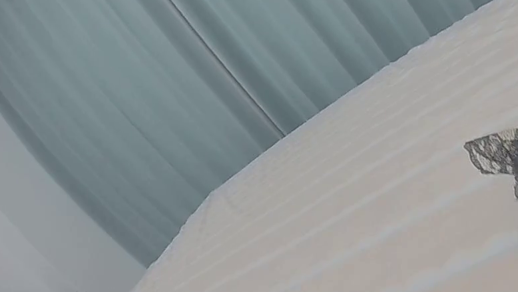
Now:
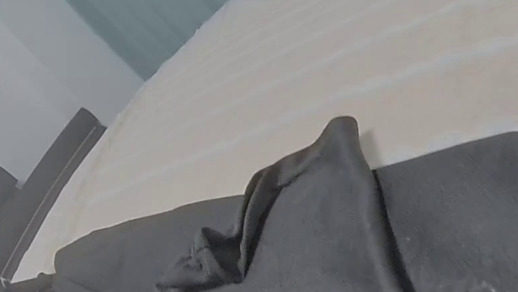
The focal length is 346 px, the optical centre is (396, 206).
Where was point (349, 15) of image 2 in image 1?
out of view
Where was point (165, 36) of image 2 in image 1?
[158, 221]
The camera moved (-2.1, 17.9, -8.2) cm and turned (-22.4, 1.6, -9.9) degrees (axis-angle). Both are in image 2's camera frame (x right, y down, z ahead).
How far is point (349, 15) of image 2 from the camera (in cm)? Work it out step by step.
Same point in image 1: out of view, so can't triangulate
Depth by eye ≈ 35.4 cm
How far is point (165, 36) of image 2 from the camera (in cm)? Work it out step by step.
Same point in image 1: (158, 221)
Lens distortion: too large to triangulate
Depth by eye ≈ 180.8 cm
